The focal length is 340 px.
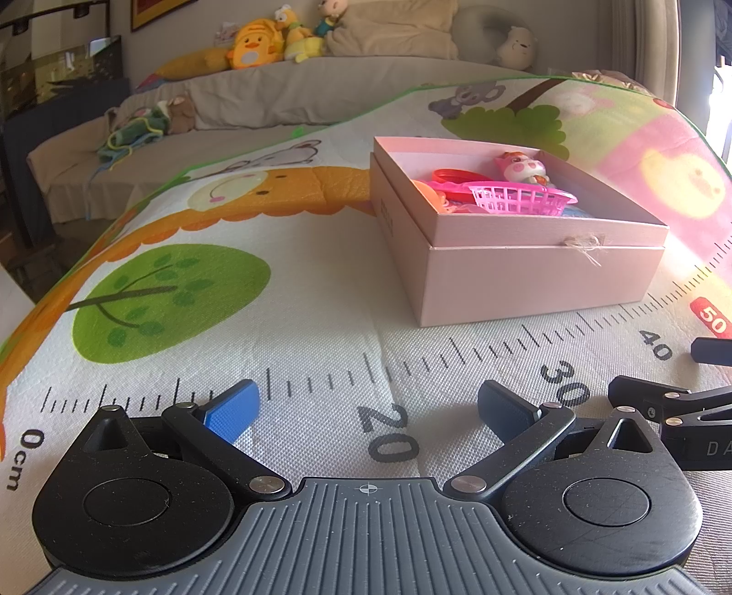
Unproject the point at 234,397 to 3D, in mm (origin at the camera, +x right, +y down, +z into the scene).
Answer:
(-49, 35, 116)

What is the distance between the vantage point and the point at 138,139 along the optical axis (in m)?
1.072

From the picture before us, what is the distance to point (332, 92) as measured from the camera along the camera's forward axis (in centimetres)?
106.7

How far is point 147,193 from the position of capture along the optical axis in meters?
0.819

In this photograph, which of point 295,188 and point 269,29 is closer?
point 295,188

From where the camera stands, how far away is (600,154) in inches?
13.73

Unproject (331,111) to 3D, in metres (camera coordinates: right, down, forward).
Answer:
(-0.130, -0.694, 1.109)

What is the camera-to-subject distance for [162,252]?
262 millimetres

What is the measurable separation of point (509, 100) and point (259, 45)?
1.231m

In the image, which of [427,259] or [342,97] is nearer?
[427,259]

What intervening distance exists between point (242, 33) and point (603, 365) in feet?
5.658

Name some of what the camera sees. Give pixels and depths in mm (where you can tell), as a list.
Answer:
- play mat (293, 311): 203 mm
- red lid (452, 176)
- pink cardboard box (540, 270): 177 mm
- pink plastic basket (522, 197): 199 mm
- small pink-and-white figurine (524, 169): 289 mm

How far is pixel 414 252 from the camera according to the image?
18.8 cm

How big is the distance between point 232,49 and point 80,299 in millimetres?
1569

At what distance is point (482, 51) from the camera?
880 millimetres

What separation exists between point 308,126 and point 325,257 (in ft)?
3.517

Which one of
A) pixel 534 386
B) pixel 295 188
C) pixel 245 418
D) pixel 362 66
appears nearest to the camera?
pixel 245 418

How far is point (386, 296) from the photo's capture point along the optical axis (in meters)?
0.215
